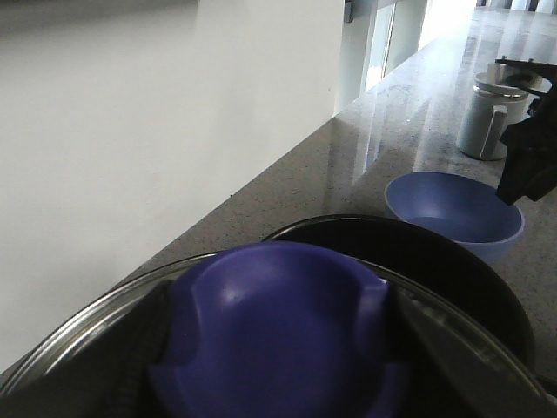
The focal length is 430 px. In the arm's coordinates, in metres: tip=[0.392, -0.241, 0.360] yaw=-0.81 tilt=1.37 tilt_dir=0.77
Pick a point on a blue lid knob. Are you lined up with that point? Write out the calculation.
Blue lid knob: at (274, 334)
Going straight down, the gripper lands at: (277, 313)
Gap right in the picture ≈ 0.000 m
Gap up in the picture ≈ -0.018 m
Picture right, in the arm's axes = (cos(yaw), sin(yaw)) = (cos(-0.81), sin(-0.81)) = (0.689, -0.724)
Picture up, in the arm's axes = (-sin(yaw), cos(yaw)) = (0.724, 0.689)
Move = gap right · picture right + gap up · picture up = 0.000 · (0.689, -0.724) + (-0.018) · (0.724, 0.689) = (-0.013, -0.012) m
Goal = tip + move = (0.392, -0.241) + (-0.013, -0.012) = (0.379, -0.253) m
Distance to move = √((-0.013)² + (-0.012)²) = 0.018 m
Lined up (within 0.02 m)? 0.018 < 0.02, so yes
